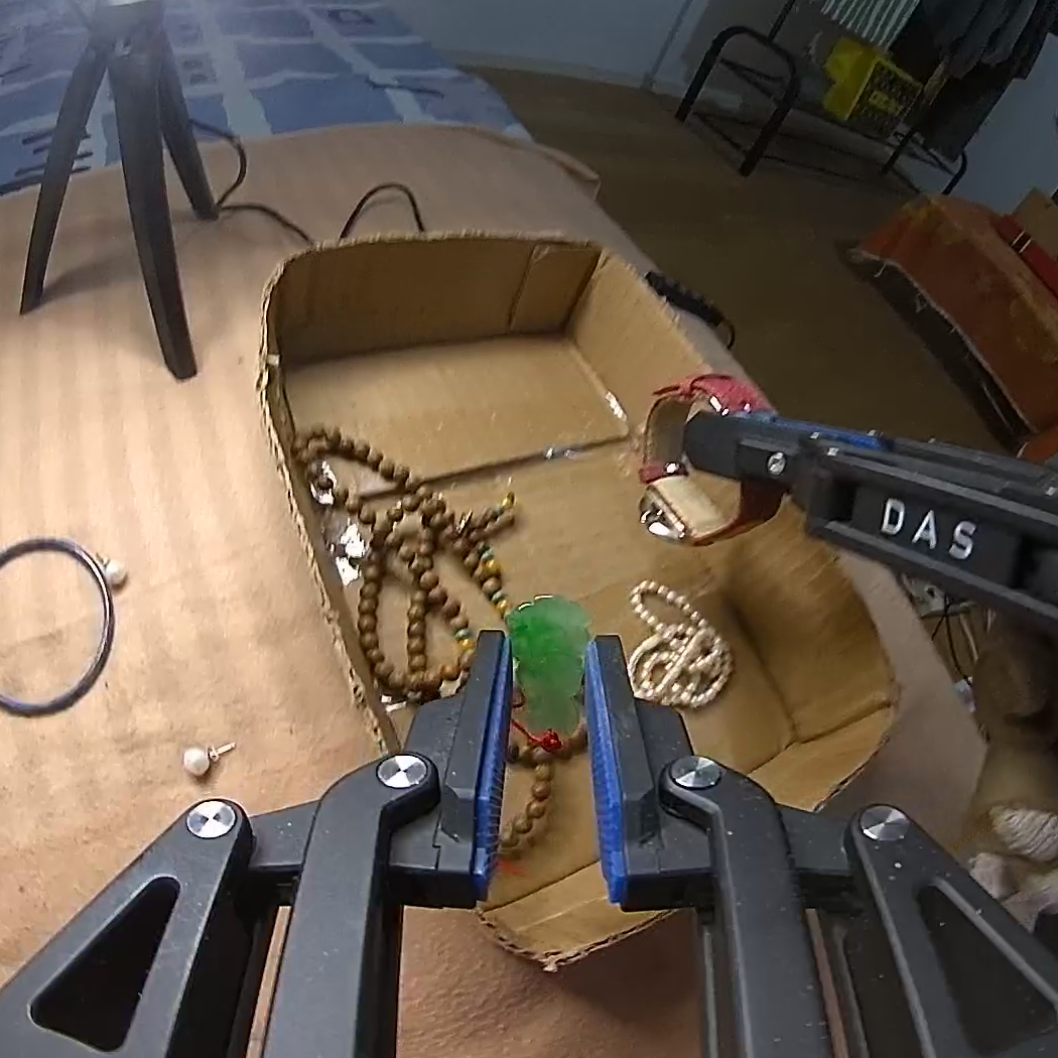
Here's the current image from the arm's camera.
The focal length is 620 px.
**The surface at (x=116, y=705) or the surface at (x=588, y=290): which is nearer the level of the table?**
The surface at (x=116, y=705)

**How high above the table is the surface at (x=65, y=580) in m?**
0.000 meters

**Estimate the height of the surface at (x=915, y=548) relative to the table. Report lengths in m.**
0.159 meters

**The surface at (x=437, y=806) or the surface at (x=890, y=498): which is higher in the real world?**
The surface at (x=890, y=498)

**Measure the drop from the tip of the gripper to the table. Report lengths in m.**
0.096 meters

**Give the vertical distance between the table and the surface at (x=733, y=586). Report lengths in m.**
0.015 meters

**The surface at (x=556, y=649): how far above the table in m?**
0.111 meters

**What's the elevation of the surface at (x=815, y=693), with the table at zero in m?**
0.028 meters

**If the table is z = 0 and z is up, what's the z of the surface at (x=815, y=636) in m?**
0.041 meters

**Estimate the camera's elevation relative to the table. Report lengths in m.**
0.217 meters

